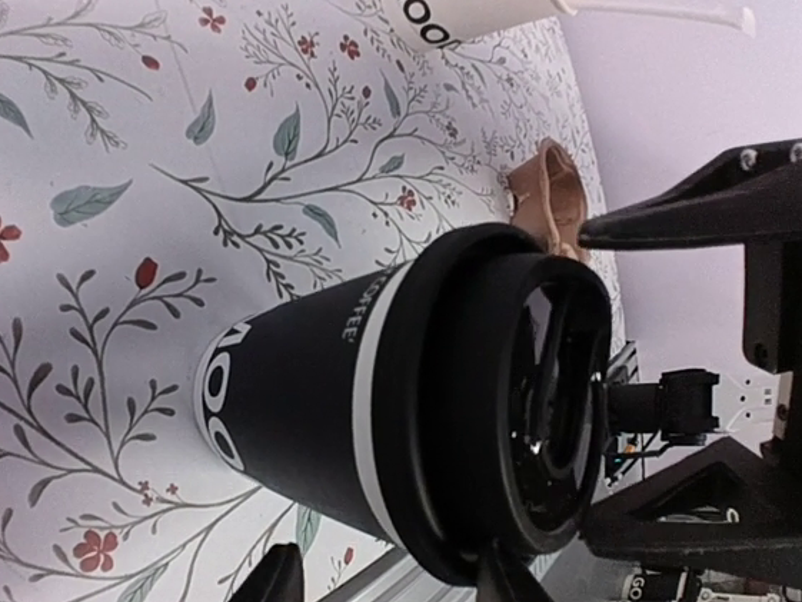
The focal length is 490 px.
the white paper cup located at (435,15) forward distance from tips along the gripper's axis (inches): 10.2
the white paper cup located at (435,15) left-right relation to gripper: right
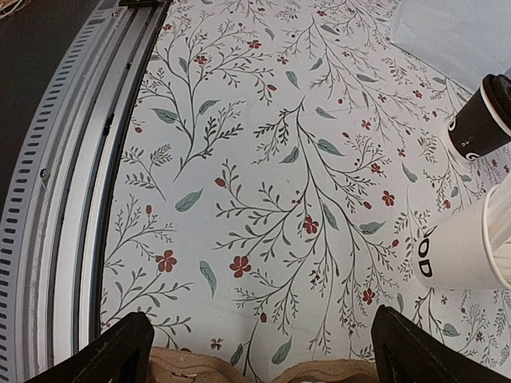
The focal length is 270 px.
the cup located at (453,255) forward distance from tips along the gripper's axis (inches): 3.0
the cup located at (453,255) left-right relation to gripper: right
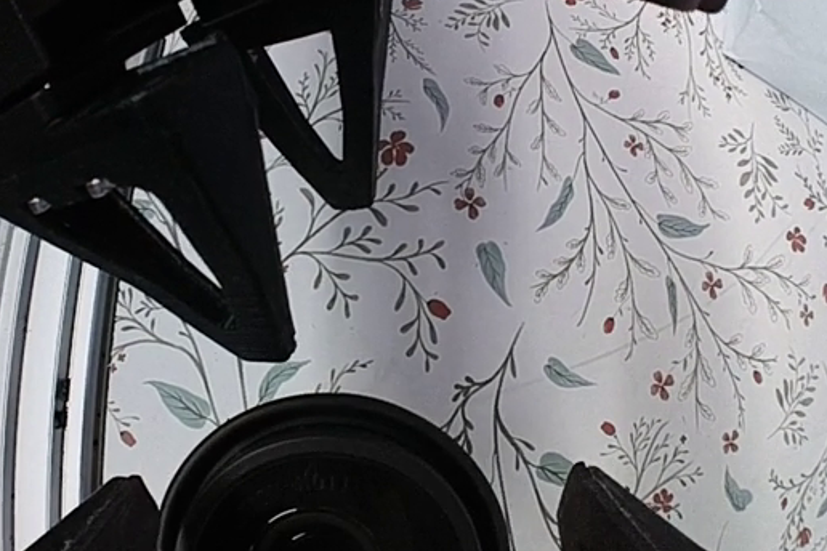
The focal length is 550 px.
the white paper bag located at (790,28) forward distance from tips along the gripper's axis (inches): 7.9
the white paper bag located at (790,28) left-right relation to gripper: right
